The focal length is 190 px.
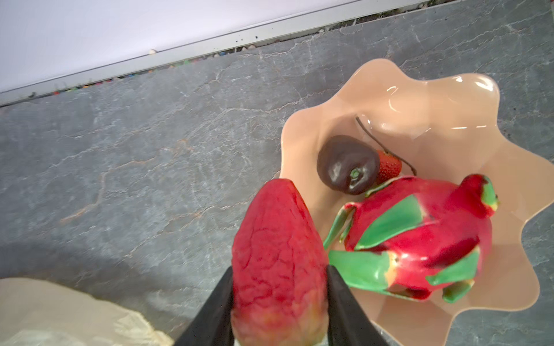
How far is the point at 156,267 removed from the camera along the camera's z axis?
0.942 feet

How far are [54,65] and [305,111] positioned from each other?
1.316 ft

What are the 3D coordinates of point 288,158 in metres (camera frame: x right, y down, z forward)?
(0.009, -0.009, 0.205)

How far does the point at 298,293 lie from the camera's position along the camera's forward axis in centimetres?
7.1

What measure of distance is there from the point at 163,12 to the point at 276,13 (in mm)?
162

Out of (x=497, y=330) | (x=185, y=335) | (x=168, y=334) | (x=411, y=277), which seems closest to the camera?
(x=185, y=335)

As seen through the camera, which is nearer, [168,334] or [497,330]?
[497,330]

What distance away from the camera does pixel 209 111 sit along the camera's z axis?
0.921ft

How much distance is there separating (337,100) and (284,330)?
0.189 m

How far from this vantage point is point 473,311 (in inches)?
9.07

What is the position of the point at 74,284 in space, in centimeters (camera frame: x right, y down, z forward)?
(-32.4, 17.3, 30.7)

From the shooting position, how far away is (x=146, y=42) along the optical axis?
0.302 meters

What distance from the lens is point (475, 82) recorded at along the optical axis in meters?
0.175

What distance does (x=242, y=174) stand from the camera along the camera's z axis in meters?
0.272

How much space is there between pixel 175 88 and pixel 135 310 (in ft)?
1.038

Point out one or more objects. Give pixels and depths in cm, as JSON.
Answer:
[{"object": "peach bowl", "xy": [450, 99], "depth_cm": 18.7}, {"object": "small strawberry", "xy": [389, 166], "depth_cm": 20.8}, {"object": "red strawberry", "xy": [278, 255], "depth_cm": 7.8}, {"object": "dark brown ball", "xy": [345, 164], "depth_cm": 18.6}, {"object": "dragon fruit", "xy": [419, 227], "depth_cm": 14.9}]

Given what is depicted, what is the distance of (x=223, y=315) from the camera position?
0.223ft

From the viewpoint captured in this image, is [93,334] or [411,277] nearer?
[411,277]
